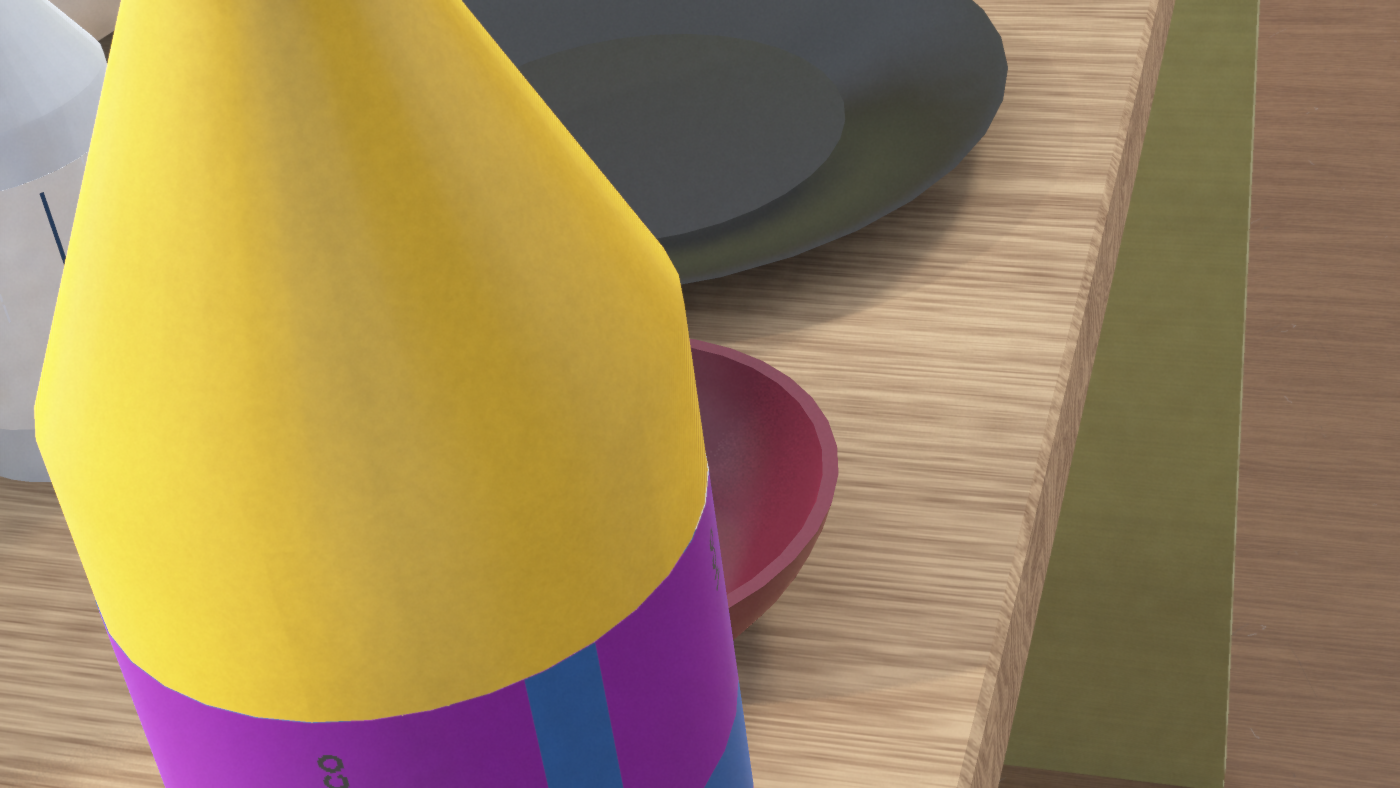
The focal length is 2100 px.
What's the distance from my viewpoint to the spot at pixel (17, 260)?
Approximately 44.5 centimetres.
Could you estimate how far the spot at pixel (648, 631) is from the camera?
Approximately 22.1 centimetres.
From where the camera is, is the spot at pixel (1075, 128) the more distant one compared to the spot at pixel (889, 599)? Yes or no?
Yes.
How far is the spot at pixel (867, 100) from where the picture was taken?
Approximately 56.7 centimetres.
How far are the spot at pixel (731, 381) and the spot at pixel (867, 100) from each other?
Approximately 15.8 centimetres.
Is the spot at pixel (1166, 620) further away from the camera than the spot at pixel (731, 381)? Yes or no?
Yes.
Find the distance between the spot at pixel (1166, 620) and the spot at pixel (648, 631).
Approximately 106.0 centimetres.
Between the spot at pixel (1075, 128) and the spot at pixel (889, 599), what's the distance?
Approximately 19.0 centimetres.
